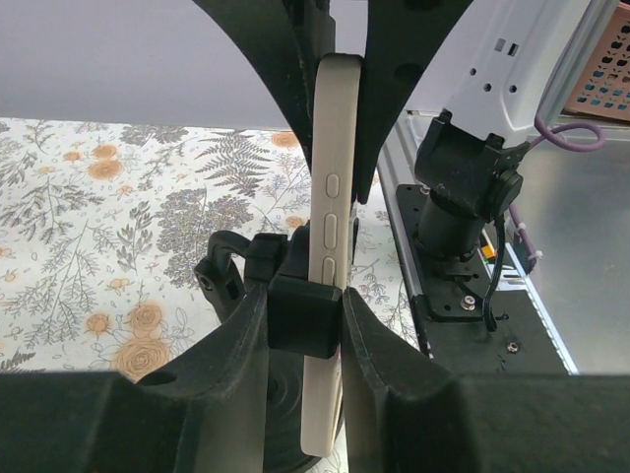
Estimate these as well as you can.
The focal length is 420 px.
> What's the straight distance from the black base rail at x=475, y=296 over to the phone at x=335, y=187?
12.8 in.
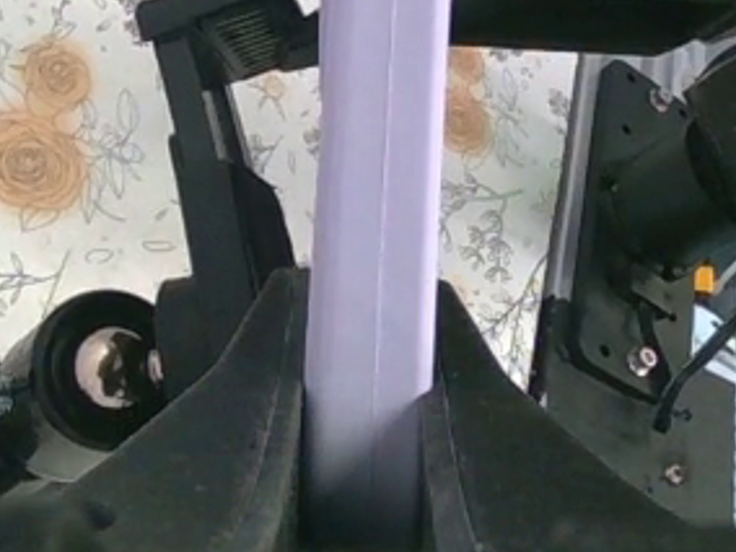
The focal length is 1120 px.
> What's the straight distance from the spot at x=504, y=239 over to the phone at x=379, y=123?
17.1 in.
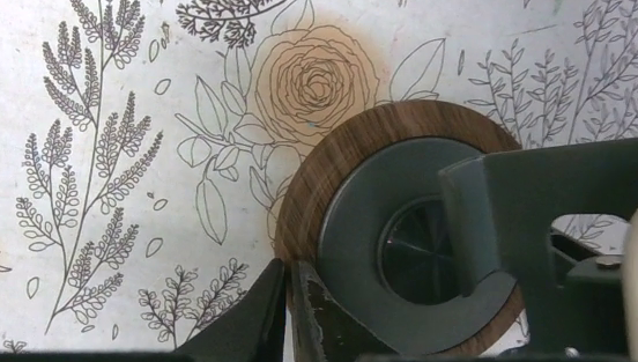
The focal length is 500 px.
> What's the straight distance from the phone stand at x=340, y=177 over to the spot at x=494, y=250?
2.5 in.
